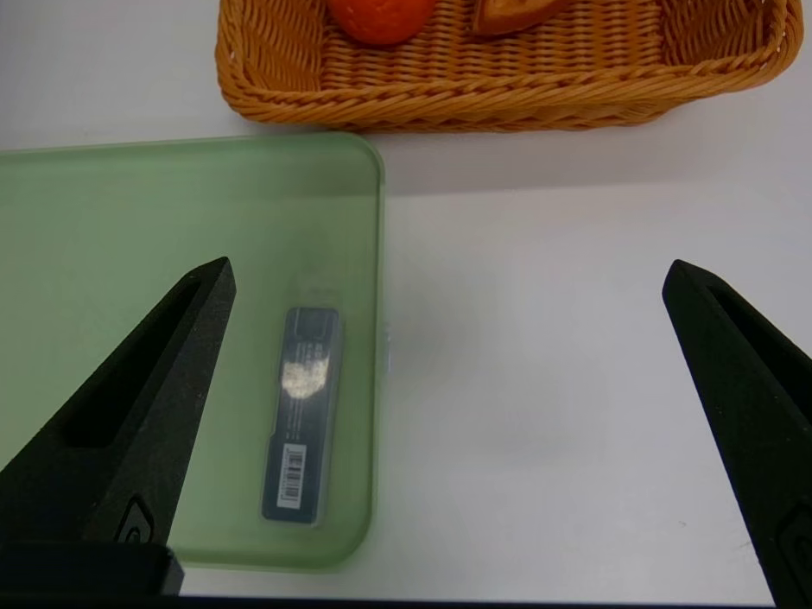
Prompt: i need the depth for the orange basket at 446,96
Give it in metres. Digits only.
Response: 0.284

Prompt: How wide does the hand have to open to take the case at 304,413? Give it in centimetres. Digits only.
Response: 3.2

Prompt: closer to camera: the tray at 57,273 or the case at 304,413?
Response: case

